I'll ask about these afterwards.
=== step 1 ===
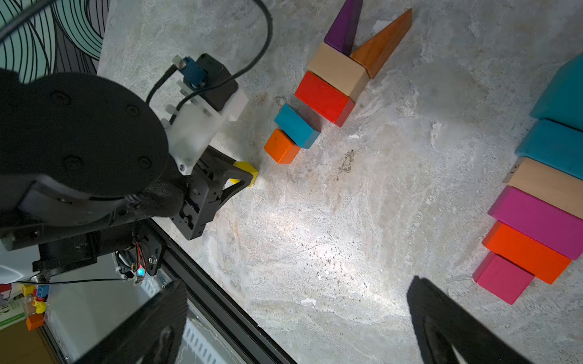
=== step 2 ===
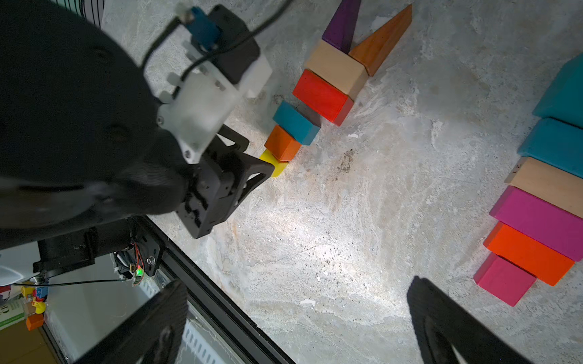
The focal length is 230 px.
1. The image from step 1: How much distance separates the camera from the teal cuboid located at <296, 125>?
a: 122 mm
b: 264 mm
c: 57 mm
b: 264 mm
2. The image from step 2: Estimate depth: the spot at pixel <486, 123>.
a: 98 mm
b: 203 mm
b: 203 mm
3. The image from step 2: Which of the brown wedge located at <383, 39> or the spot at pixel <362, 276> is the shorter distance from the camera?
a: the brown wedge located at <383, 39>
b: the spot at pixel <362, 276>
a: the brown wedge located at <383, 39>
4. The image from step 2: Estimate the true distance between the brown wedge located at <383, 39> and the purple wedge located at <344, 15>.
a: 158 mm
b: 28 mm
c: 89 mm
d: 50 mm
d: 50 mm
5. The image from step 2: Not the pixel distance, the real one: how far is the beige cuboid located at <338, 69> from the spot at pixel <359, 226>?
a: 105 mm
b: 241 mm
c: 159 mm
c: 159 mm
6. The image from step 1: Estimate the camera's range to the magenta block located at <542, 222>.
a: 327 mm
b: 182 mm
b: 182 mm
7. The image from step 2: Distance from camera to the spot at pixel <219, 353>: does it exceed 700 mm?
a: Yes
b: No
b: No
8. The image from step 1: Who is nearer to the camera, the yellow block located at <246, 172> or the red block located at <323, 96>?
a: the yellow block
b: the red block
b: the red block
